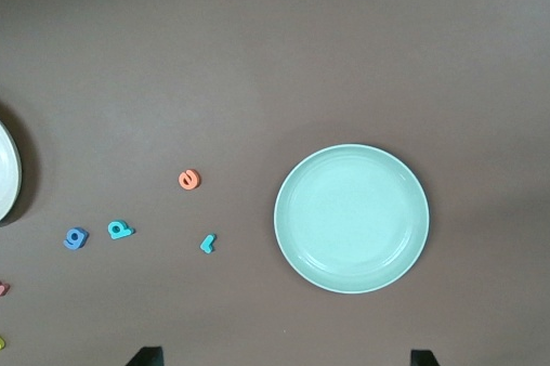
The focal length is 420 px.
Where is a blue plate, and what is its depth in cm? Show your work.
Pixel: (351, 205)
Endpoints: (283, 253), (419, 184)
Size in the image = √((419 - 283)² + (253 - 184)²) = 153 px
Real size ≈ 19.9 cm
Depth = focal length × real size / size in the image = 420 × 19.9 / 153 = 54.6 cm
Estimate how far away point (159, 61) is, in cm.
53.9
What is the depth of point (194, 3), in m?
0.519
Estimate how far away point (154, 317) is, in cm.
62.4
